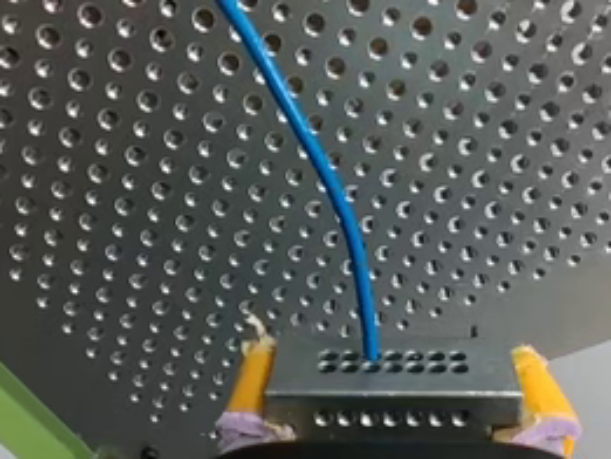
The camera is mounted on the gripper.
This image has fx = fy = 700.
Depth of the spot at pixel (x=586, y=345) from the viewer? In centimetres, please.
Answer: 40.0 centimetres
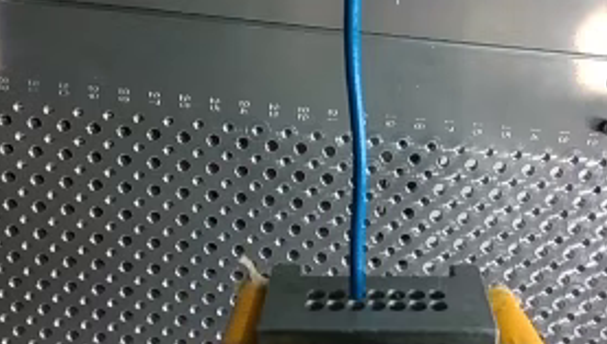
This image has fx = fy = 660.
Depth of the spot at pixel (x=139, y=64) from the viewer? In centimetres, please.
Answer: 45.2 centimetres
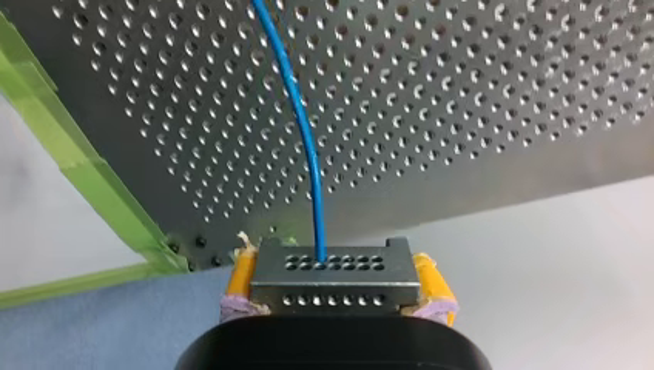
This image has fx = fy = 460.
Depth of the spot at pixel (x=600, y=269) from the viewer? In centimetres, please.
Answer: 46.7 centimetres
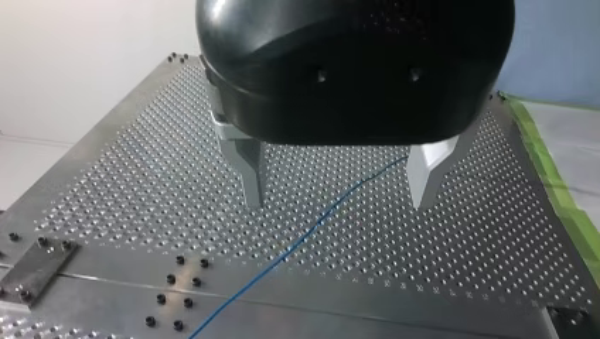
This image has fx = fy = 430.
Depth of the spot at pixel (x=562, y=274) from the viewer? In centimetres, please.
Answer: 56.6 centimetres
